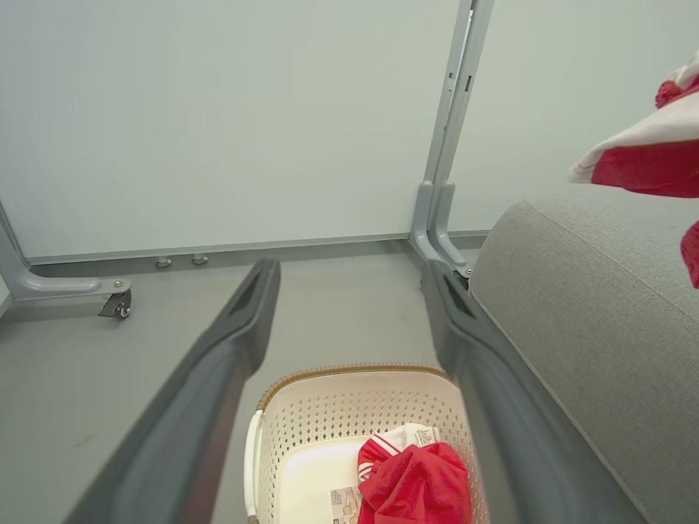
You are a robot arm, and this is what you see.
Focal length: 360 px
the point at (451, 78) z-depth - 816 millimeters
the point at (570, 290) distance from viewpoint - 522 millimeters
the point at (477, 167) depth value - 968 millimeters
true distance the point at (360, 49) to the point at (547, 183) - 696 millimeters
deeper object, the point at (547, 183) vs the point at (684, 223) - the point at (547, 183)
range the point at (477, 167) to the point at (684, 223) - 501 millimeters
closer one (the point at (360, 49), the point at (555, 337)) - the point at (555, 337)
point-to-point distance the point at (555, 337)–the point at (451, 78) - 613 millimeters
